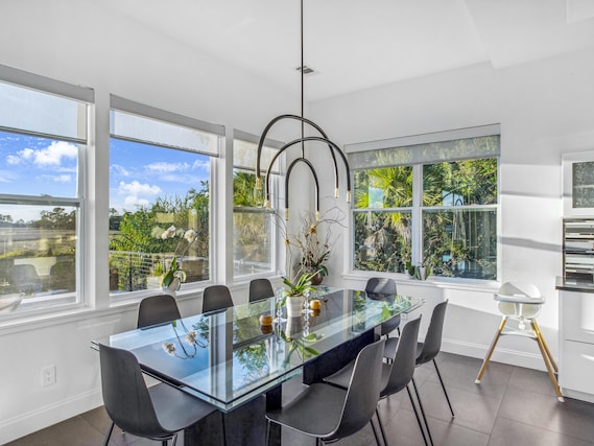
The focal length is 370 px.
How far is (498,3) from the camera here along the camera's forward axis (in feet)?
8.71

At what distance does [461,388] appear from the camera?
3.25 meters

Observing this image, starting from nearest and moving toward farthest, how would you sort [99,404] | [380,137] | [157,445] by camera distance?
[157,445] < [99,404] < [380,137]

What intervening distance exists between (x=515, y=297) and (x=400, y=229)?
5.22 feet

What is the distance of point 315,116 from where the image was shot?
17.2ft

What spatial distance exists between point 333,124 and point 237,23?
7.11ft

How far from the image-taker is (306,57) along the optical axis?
384cm

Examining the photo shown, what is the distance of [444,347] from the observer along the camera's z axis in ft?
13.8

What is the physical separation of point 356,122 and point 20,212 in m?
3.79

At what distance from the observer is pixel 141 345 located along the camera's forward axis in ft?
6.97

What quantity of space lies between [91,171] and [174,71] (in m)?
1.27

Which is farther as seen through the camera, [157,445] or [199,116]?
[199,116]

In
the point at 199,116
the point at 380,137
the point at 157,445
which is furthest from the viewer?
the point at 380,137

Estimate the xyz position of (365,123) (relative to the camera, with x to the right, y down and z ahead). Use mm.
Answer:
(898, -1294, 4790)

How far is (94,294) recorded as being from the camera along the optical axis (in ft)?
9.37

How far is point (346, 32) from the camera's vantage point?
132 inches

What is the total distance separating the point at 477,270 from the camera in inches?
164

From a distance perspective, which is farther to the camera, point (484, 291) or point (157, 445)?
point (484, 291)

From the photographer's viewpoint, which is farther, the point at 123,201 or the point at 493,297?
the point at 493,297

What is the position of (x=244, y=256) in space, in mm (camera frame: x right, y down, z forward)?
(-628, 401, 4391)

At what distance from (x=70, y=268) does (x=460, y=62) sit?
14.0ft

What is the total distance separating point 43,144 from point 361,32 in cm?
281

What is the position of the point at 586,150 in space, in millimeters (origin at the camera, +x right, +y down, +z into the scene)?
(2702, -673, 3458)
